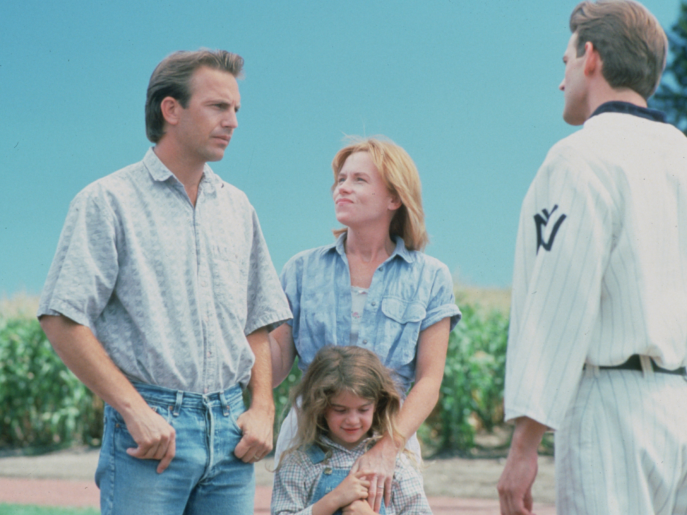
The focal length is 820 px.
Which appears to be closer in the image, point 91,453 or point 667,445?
point 667,445

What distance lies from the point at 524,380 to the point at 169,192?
3.94 ft

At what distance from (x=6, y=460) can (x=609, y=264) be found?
8541 millimetres

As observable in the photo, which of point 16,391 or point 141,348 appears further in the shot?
point 16,391

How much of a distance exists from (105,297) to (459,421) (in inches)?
252

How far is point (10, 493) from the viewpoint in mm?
7343

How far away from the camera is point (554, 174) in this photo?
6.55ft

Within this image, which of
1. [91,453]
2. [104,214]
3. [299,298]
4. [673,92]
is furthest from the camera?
[673,92]

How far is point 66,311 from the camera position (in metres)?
2.19

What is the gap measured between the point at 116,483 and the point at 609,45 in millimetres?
1790

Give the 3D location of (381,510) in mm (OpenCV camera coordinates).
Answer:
(119, 802, 2591)

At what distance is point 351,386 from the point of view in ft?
8.45

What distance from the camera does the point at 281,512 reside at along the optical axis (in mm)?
2598

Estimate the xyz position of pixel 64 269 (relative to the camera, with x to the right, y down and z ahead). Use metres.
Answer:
(-0.76, 0.03, 2.23)

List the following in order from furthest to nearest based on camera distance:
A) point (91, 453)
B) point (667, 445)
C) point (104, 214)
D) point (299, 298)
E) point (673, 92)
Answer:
point (673, 92), point (91, 453), point (299, 298), point (104, 214), point (667, 445)

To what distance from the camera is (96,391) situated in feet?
7.38

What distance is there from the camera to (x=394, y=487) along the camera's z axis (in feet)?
8.69

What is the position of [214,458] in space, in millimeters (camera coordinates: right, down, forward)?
(-374, 583, 2375)

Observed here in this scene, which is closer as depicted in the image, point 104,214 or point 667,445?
point 667,445

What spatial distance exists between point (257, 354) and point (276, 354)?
10.4 inches

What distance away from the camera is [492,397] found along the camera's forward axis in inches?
332

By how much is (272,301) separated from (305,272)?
11.5 inches

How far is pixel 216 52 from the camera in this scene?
253 cm
